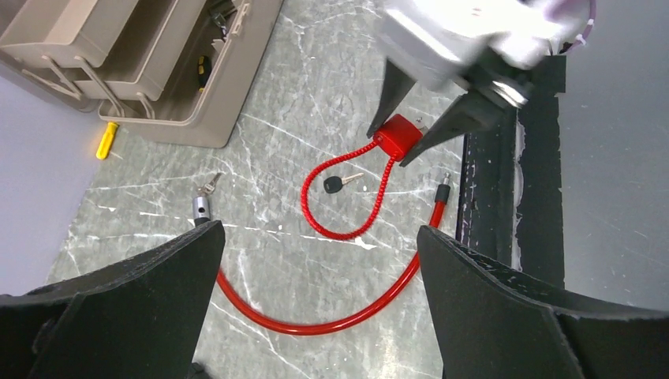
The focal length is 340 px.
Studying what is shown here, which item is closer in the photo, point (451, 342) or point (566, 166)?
point (451, 342)

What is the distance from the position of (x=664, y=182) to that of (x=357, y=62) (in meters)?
0.461

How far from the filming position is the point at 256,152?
594 millimetres

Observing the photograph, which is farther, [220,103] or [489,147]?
[220,103]

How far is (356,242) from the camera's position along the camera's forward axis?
1.587 feet

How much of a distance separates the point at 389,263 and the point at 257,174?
26.6cm

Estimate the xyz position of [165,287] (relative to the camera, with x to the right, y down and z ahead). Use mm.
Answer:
(-49, 28, 98)

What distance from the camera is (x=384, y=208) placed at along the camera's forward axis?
491mm

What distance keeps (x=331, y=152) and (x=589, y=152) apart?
0.354 metres

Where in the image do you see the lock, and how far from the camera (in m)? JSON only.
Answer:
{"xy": [397, 136], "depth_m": 0.293}

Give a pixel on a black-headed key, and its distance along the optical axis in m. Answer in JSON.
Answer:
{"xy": [335, 184], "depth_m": 0.524}

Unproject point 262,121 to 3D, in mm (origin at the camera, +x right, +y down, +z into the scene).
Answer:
(-129, -128, 617)

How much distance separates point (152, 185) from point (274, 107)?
0.893ft

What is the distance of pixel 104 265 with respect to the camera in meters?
0.597

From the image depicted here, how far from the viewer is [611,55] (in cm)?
47.6

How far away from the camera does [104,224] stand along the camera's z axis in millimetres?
633

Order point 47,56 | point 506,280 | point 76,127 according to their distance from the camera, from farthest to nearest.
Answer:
point 76,127, point 47,56, point 506,280

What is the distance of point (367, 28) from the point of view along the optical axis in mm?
630

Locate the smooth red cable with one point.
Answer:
(316,325)

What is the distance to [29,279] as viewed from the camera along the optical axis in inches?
23.83
